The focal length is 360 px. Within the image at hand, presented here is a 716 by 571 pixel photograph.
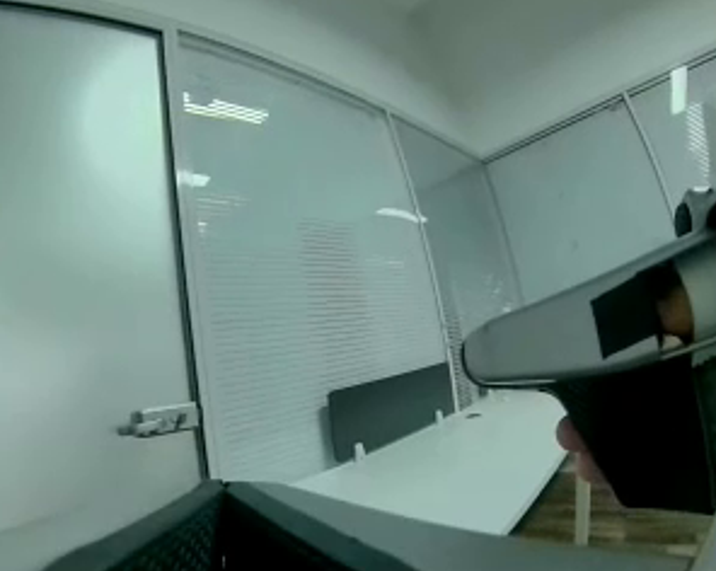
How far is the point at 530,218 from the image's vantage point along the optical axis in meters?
2.715

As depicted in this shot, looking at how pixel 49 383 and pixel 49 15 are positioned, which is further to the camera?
pixel 49 15

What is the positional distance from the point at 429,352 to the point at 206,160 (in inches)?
46.54

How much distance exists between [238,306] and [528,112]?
2775 millimetres

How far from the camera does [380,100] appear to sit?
6.445 feet

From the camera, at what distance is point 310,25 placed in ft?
5.818

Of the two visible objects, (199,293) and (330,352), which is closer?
(199,293)

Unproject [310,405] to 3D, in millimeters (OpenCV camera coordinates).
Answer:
(-130, 365, 1089)

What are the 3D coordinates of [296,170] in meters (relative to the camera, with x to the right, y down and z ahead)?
(-0.209, -0.425, 1.322)

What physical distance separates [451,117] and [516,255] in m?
1.090

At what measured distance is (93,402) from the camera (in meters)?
0.627

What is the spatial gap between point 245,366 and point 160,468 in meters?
0.354

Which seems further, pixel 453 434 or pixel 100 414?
pixel 453 434

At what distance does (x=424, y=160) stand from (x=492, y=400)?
1.297m

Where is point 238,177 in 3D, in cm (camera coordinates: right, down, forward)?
(-36.4, -35.4, 111.1)

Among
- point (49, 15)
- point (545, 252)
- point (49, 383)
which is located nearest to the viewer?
point (49, 383)

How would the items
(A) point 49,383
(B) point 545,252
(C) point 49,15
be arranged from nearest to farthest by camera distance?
(A) point 49,383
(C) point 49,15
(B) point 545,252

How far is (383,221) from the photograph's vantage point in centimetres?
163.9

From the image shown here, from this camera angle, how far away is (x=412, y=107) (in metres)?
2.287

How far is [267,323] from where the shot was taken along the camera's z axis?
1.044m

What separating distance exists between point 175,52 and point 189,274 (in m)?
0.836

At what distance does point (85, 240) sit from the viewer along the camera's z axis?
70.4 centimetres

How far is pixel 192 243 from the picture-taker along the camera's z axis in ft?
3.012
